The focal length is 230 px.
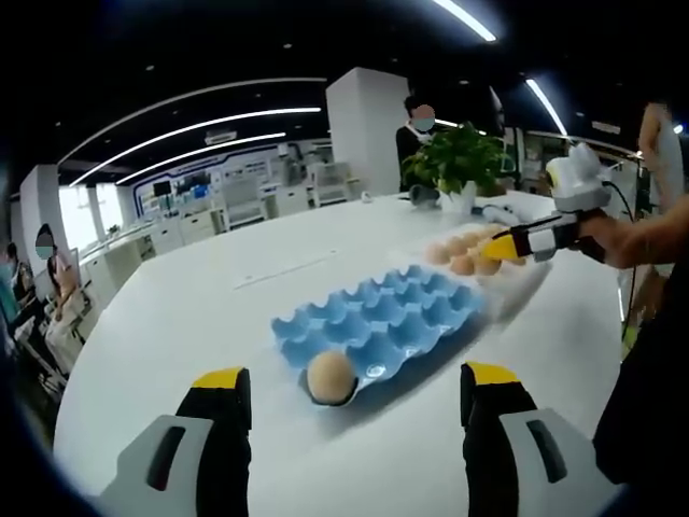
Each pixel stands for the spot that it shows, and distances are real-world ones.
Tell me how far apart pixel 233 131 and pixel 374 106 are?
411.0 cm

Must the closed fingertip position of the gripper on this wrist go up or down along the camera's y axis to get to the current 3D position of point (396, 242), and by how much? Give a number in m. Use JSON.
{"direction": "up", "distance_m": 0.097}

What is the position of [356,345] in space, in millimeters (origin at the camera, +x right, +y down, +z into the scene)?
(5, 80, 212)

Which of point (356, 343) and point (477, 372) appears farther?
point (356, 343)

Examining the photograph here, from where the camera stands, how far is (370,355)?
0.691 ft

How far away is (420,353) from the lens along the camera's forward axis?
18.9 centimetres

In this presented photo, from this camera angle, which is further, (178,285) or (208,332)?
(178,285)

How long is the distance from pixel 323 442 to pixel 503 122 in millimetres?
2269

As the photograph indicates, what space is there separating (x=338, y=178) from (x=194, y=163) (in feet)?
15.53

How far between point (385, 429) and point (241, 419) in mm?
135

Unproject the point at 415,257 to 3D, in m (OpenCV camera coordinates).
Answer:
(0.107, -0.007, 0.379)

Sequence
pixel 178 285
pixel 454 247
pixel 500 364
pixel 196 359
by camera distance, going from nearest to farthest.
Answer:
pixel 500 364 → pixel 196 359 → pixel 454 247 → pixel 178 285

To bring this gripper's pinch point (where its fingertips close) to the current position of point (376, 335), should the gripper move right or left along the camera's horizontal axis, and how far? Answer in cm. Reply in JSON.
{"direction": "right", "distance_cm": 2.7}

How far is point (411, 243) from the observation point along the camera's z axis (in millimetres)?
527

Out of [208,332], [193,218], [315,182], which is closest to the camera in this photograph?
[208,332]

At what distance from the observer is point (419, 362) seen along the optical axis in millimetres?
216

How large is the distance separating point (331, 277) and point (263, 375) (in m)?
0.23

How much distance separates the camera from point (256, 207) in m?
2.33

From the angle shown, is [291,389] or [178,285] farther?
[178,285]

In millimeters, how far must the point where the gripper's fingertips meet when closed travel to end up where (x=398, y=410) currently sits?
101

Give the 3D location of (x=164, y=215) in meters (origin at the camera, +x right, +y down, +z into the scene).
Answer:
(-4.370, -1.077, 3.917)

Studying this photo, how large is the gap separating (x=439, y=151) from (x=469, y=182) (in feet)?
0.48

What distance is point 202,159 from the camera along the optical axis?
15.642 ft

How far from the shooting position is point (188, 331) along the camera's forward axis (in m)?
0.29

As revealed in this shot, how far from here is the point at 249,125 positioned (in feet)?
15.74

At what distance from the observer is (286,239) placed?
663 mm

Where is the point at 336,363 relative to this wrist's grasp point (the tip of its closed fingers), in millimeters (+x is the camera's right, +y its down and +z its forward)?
(-10, 30, 44)
